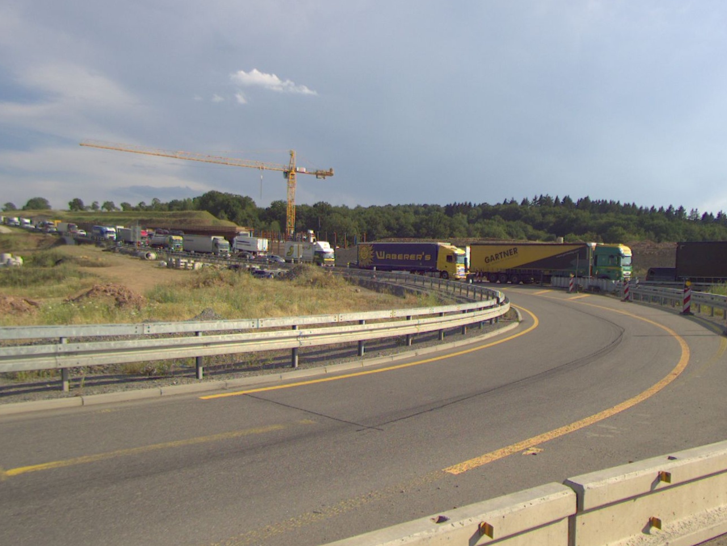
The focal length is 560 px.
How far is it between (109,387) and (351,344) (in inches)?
266

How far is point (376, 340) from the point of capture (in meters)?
14.5

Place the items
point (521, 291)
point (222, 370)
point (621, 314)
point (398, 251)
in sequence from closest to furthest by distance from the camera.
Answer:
point (222, 370)
point (621, 314)
point (521, 291)
point (398, 251)

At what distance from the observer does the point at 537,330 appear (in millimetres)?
17087

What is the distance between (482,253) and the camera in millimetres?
59279

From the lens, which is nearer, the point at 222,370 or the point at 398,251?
the point at 222,370

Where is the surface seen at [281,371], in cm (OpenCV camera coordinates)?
(-136, 157, 926)

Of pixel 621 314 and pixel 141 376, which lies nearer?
pixel 141 376

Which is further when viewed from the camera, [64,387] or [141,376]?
[141,376]

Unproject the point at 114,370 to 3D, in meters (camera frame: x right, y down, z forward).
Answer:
(-4.25, 1.60, 9.57)

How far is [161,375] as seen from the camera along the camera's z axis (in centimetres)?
868

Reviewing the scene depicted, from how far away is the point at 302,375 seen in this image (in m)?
9.19

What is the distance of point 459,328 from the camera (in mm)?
17170

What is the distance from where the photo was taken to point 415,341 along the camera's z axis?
1329 cm

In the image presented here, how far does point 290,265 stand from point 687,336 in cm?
5006

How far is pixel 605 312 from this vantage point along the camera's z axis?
2464cm

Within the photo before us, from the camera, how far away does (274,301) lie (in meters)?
27.2

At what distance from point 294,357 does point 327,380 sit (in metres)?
2.48

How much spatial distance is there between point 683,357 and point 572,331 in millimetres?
5620

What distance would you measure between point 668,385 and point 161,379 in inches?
300

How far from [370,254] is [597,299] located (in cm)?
4149

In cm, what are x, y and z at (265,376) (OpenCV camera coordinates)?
(-156, 160, 897)

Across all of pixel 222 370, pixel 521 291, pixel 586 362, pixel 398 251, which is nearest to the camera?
pixel 222 370
